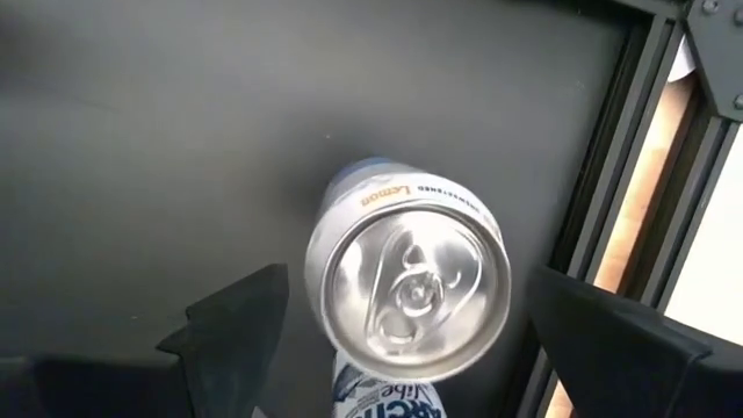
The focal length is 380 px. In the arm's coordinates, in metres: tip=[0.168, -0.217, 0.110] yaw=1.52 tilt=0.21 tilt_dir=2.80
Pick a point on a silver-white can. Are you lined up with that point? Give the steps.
Silver-white can: pixel (409, 271)
Spot straight below the gripper: (410, 275)
Gap right in the picture ~ 0.000 m
Gap up in the picture ~ 0.001 m
Picture right, in the arm's axes = (cos(yaw), sin(yaw)) = (cos(1.52), sin(1.52)) = (0.051, 0.999)
Picture up, in the arm's axes = (-sin(yaw), cos(yaw)) = (-0.999, 0.051)
Move = gap right * picture right + gap up * picture up = 0.000 * (0.051, 0.999) + 0.001 * (-0.999, 0.051) = (-0.001, 0.000) m
Target = tip + move = (0.168, -0.217) + (-0.001, 0.000) = (0.167, -0.217) m
Length of the move = sqrt((-0.001)**2 + 0.000**2) = 0.001 m
Lined up (within 0.02 m)? 0.001 < 0.02, so yes
